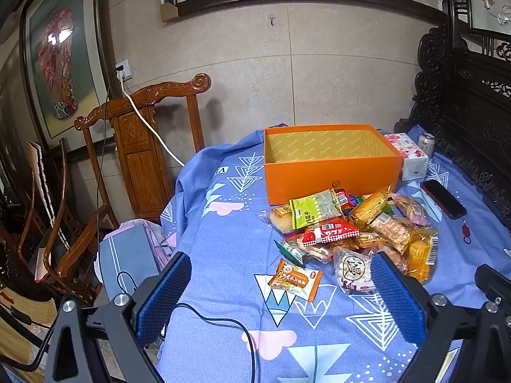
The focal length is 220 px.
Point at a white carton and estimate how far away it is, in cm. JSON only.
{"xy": [414, 168], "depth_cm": 54.6}
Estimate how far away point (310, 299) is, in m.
0.333
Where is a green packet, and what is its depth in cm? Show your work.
Pixel: (319, 207)
Opposite edges: (292, 214), (339, 202)
Size in pixels = √((339 − 292)² + (214 − 202)²) = 49 px
True size ≈ 9.7 cm
Distance from the camera = focal length × true size ÷ size in pixels = 220 × 9.7 ÷ 49 = 43.6 cm
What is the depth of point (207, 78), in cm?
55.5
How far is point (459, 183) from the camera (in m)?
0.515
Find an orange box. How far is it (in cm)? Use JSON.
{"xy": [365, 167], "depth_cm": 46.9}
